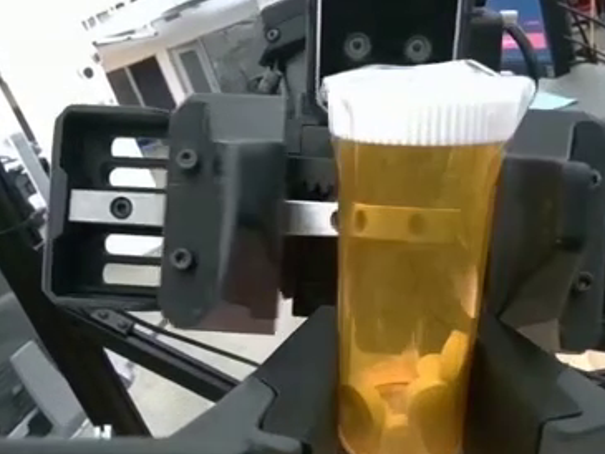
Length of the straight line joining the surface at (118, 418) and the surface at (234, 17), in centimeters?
445.3 cm.

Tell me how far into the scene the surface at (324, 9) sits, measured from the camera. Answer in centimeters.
17.8 cm.

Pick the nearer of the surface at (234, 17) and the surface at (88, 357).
The surface at (88, 357).

